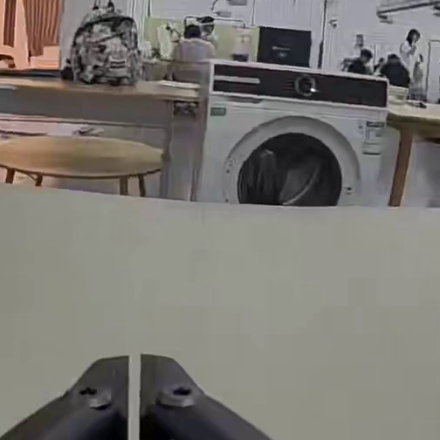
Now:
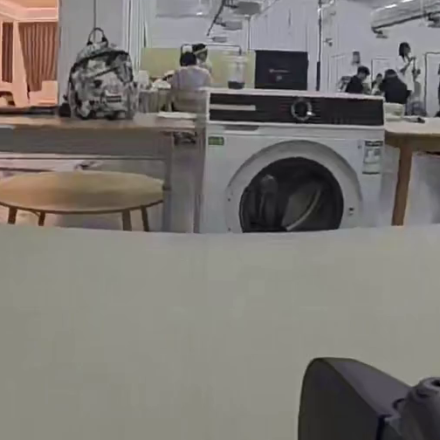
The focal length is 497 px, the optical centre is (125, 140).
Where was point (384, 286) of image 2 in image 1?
[380, 266]
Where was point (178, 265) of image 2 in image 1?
[176, 233]
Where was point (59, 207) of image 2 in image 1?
[57, 170]
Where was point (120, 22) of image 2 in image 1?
out of view
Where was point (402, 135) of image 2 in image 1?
[404, 118]
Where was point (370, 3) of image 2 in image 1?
out of view
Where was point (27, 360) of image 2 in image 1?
[22, 320]
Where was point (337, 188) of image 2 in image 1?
[336, 166]
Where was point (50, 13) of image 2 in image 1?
out of view
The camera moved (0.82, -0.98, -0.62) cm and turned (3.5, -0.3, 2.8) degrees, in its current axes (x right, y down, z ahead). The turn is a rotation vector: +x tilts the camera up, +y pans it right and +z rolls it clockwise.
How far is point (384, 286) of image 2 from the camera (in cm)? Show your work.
Same point in image 1: (380, 266)
Lens distortion: too large to triangulate
Depth by eye: about 69.2 cm
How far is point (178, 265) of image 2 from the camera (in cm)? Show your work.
Same point in image 1: (176, 233)
Lens distortion: small
With the camera's turn undone = (176, 233) rotated by (-3.5, 0.3, -2.8) degrees = (185, 262)
Disparity in x = 185 - 178 = 7 px, too small to triangulate
Depth by eye: about 82.8 cm
